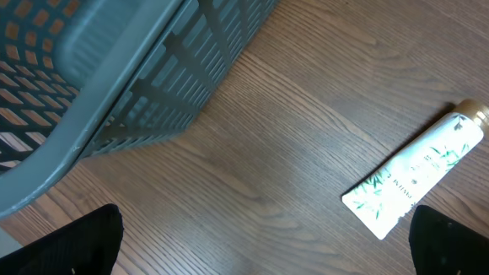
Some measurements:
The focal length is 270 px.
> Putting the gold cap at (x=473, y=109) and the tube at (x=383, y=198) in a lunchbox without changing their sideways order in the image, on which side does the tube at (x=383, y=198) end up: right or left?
left
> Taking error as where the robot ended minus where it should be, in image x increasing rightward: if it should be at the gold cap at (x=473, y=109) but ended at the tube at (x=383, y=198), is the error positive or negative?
negative
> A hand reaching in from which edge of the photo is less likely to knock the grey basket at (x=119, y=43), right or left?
right
